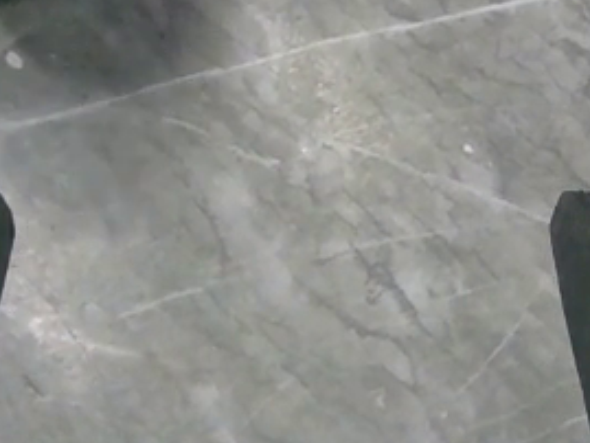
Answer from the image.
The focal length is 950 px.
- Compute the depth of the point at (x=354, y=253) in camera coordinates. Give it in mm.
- about 328 mm
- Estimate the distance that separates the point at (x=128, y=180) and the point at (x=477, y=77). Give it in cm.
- about 12.9 cm
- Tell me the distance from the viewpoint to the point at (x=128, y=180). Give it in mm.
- about 343 mm
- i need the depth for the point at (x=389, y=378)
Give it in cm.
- about 31.9 cm
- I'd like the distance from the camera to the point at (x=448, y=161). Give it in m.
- about 0.328 m
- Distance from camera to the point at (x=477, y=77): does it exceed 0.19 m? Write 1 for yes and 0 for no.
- 1
